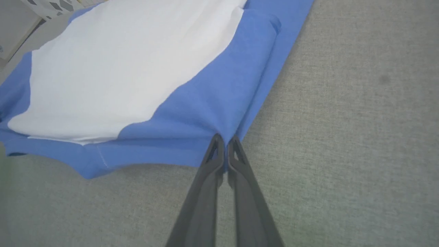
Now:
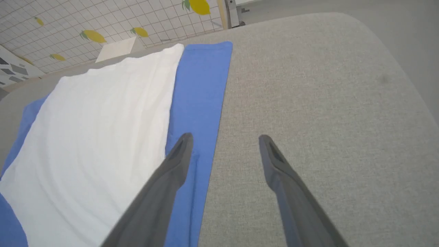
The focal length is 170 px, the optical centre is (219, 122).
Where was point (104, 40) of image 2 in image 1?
out of view
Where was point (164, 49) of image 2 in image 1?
out of view
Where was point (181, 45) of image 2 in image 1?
out of view
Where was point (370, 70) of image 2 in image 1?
out of view
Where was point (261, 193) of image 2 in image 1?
[388, 217]
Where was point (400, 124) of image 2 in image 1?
out of view
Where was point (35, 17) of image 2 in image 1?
out of view
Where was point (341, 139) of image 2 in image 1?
out of view
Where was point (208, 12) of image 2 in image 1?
out of view
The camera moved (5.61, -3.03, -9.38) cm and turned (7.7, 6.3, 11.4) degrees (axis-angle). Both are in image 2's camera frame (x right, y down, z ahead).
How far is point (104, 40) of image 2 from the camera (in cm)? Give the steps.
In image 1: out of view, so can't triangulate
Depth ~ 91.4 cm
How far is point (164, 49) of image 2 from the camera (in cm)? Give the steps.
In image 1: out of view, so can't triangulate
Depth ~ 37.9 cm
